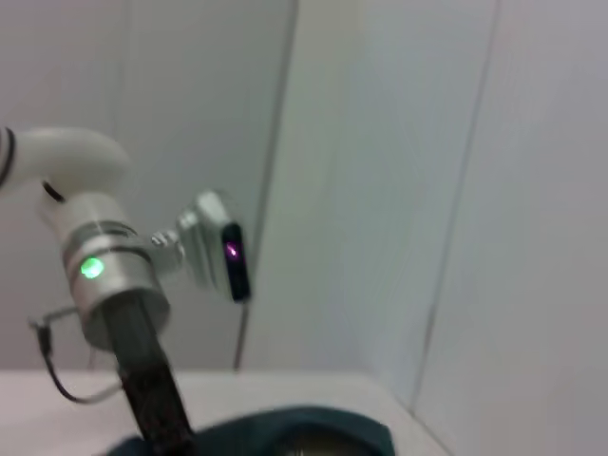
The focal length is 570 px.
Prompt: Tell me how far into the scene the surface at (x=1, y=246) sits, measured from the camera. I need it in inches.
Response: The camera is 54.6 in from the surface at (x=1, y=246).

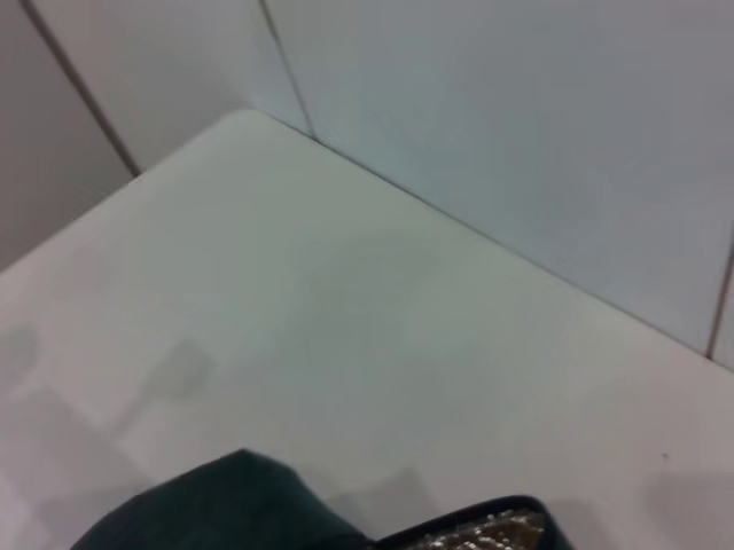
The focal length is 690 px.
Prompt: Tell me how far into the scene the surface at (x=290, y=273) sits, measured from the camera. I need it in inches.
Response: The camera is 22.3 in from the surface at (x=290, y=273).

